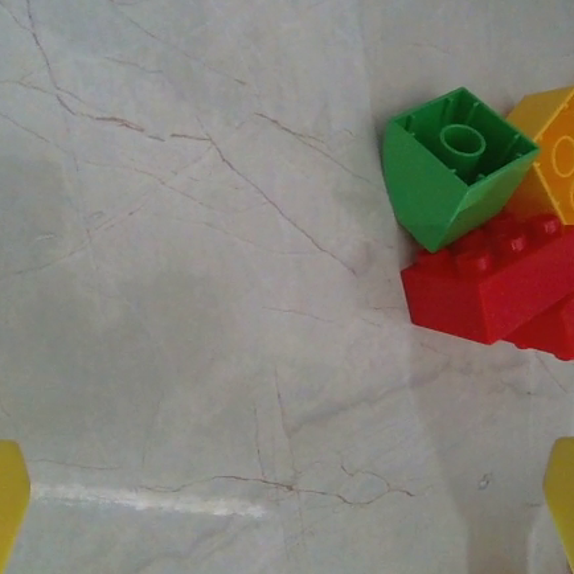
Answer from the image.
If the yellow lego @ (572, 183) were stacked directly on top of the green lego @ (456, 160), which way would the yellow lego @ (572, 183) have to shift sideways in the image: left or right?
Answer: Left
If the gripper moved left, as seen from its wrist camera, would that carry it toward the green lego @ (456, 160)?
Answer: No
